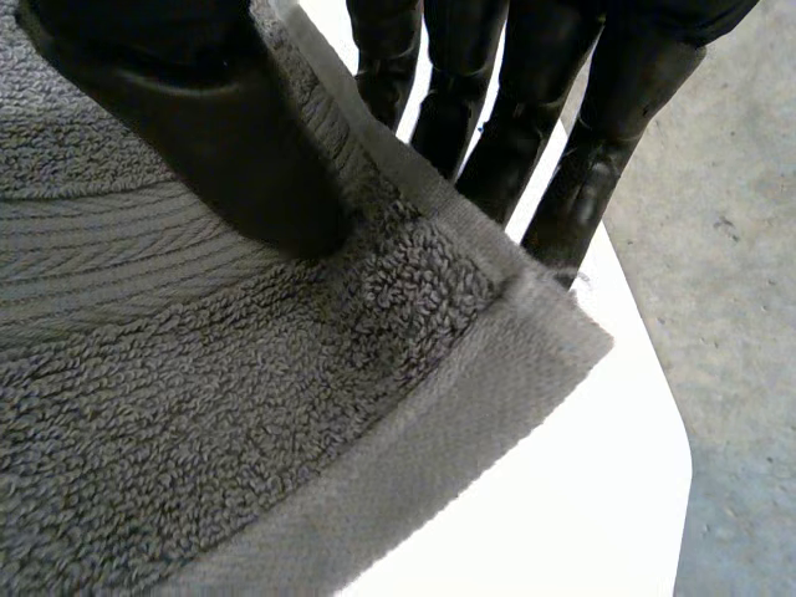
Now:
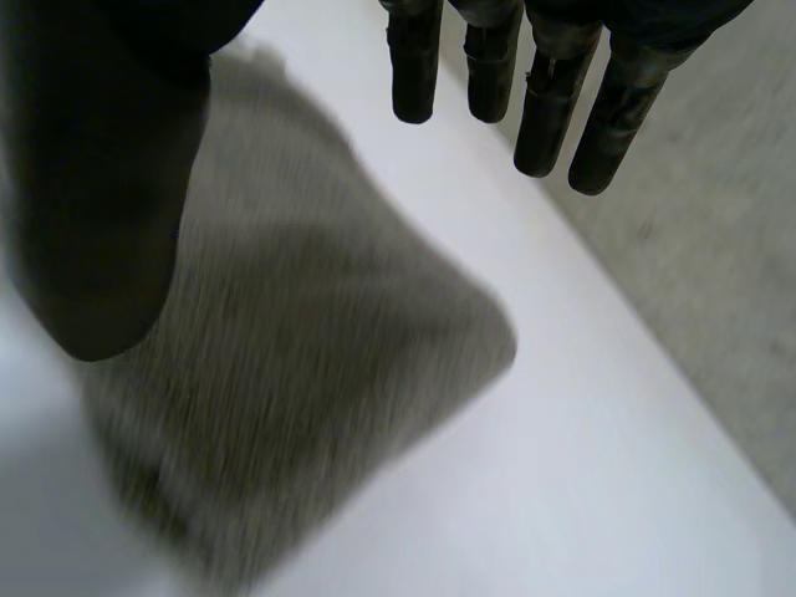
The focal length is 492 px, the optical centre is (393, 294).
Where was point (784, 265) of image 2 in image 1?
[767, 118]
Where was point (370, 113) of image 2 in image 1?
out of view
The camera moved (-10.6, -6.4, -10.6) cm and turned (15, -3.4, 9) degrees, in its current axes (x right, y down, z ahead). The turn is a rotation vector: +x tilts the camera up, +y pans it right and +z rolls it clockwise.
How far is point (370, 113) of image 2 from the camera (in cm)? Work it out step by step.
Match in image 1: out of view, so can't triangulate
Estimated depth ≈ 45.0 cm
